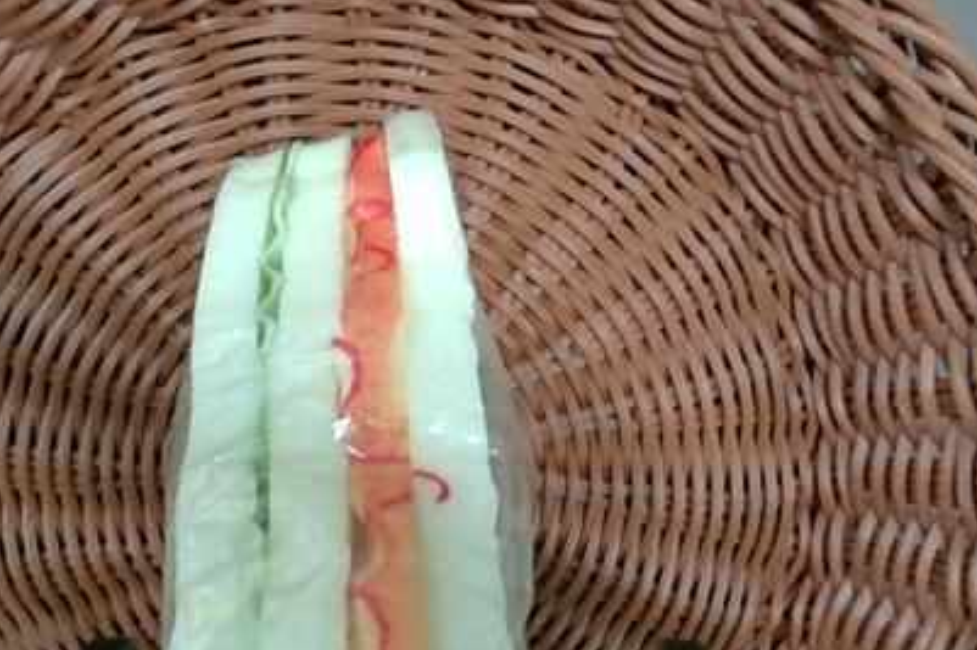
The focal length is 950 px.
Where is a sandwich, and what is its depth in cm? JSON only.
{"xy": [347, 566], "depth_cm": 13.6}
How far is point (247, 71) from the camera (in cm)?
21.0
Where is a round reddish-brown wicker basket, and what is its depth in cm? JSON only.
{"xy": [785, 298], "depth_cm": 22.3}
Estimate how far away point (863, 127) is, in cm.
18.5
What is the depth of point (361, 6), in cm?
21.1
